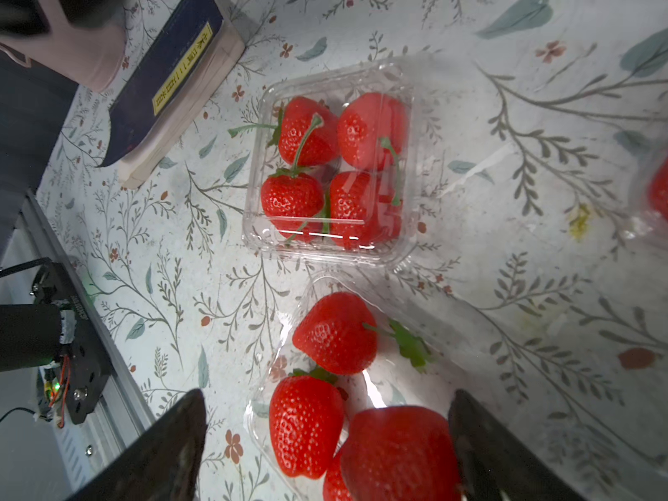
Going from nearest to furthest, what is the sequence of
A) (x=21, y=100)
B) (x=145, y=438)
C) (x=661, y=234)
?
(x=145, y=438) → (x=661, y=234) → (x=21, y=100)

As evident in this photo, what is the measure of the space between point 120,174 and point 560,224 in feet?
1.185

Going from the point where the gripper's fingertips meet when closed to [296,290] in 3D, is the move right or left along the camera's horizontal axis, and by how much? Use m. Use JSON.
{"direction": "left", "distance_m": 0.025}

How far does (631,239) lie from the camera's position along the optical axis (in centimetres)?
11.7

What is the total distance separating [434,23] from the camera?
0.169m

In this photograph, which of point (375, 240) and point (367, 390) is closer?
point (375, 240)

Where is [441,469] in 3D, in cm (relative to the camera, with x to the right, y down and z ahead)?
(3.5, 6.7, 9.4)

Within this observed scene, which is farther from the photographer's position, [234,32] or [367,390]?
[234,32]

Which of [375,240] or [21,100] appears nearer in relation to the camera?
[375,240]

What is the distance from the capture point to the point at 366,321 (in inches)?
5.70

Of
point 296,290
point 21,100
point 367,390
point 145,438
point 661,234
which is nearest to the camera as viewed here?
point 145,438

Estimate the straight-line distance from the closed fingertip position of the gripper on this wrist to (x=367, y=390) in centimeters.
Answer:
7.0

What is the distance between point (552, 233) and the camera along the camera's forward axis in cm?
13.0

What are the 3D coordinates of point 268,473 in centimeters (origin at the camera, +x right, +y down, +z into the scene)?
(-4.2, 13.2, 18.0)

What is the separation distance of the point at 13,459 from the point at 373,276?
0.515 meters

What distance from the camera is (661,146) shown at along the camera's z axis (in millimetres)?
117

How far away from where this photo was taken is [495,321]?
0.444ft

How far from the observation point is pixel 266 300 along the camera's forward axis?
0.656 ft

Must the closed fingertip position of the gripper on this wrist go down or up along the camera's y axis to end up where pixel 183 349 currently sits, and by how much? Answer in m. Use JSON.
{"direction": "down", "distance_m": 0.027}

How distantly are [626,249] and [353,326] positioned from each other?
119 millimetres

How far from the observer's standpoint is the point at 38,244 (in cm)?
40.9

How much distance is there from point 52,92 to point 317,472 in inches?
23.91

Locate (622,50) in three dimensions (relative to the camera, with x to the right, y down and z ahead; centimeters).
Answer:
(12.9, -8.4, 12.6)

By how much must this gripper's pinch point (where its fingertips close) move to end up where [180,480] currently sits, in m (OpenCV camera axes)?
(-0.039, 0.006, -0.023)

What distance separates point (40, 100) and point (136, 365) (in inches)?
17.36

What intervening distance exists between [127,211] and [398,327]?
310 millimetres

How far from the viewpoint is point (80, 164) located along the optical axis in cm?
37.7
